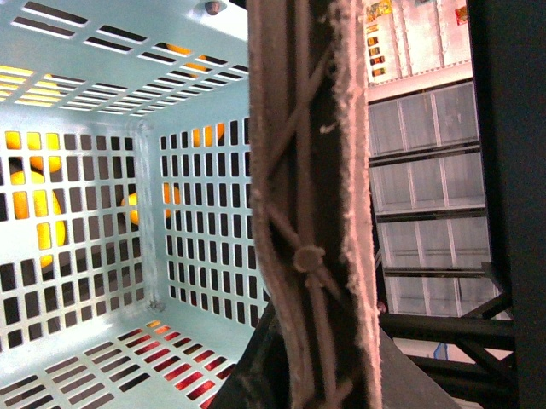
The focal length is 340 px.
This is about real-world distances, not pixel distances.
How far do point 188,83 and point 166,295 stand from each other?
22.8 centimetres

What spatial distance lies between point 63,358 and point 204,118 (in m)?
0.246

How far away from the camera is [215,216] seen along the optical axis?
1.056 ft

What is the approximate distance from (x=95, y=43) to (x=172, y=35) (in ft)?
0.136

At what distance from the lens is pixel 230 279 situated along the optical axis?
318 millimetres

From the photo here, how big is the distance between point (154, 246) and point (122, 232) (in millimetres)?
36

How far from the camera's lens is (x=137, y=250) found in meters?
0.356

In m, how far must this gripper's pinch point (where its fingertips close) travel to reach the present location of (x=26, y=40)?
0.179

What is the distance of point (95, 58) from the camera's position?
0.192 metres

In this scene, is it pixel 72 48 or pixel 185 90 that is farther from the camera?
pixel 185 90

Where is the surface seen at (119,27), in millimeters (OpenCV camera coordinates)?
(-74, -87, 162)

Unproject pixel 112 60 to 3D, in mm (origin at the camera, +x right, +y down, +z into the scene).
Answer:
(-93, -87, 197)

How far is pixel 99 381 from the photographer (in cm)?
27.2

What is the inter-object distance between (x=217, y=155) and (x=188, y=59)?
11.1 cm

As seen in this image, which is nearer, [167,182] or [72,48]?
[72,48]

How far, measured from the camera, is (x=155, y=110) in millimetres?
314

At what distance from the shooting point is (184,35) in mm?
175

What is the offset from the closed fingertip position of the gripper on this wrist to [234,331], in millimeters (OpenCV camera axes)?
(-46, 96, 217)

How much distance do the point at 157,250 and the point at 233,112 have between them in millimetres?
174

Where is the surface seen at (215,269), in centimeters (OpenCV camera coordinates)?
(-5.5, 5.9, 33.0)

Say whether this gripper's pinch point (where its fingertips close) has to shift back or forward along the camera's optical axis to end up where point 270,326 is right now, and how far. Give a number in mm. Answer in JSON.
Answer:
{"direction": "back", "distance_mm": 23}

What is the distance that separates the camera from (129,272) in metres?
0.350

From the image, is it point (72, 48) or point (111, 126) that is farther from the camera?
point (111, 126)

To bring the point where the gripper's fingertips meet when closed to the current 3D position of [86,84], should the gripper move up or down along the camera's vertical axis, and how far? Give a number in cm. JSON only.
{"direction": "up", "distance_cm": 10.2}

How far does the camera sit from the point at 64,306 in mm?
304
